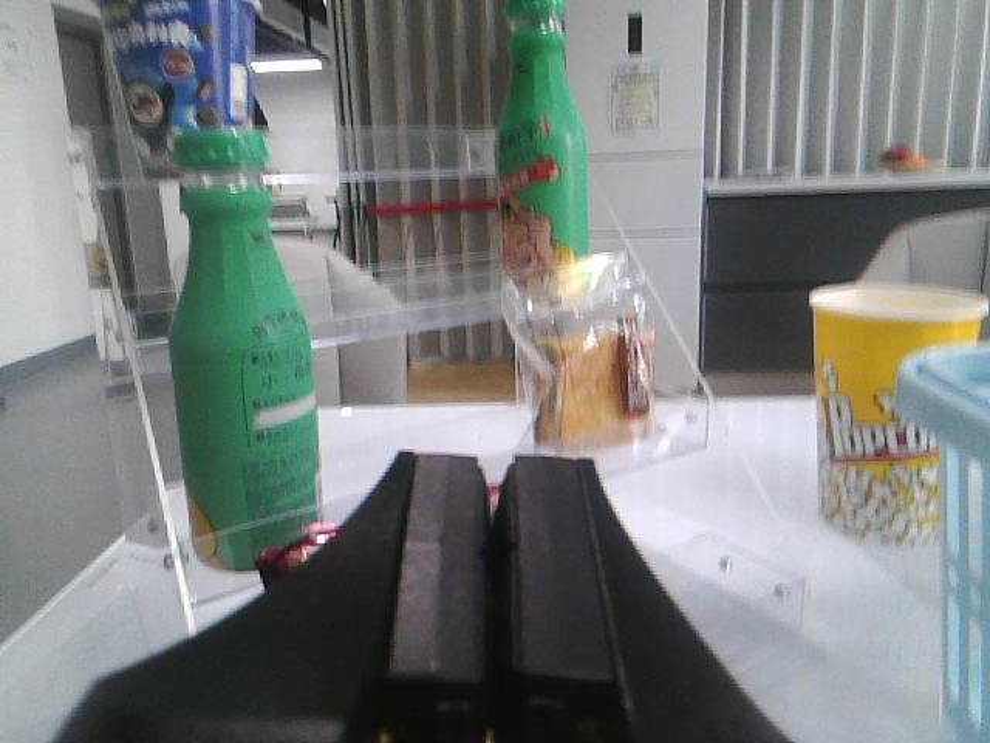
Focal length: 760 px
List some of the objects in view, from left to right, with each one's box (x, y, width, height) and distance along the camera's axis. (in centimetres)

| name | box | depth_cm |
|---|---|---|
| blue can | [101, 0, 159, 150] | 44.3 |
| green bottle | [170, 130, 149, 440] | 34.5 |
| dark red object | [255, 522, 82, 68] | 33.1 |
| green bottle | [498, 0, 91, 285] | 50.6 |
| brown snack bag | [535, 330, 116, 119] | 48.7 |
| yellow paper cup | [811, 283, 177, 260] | 56.4 |

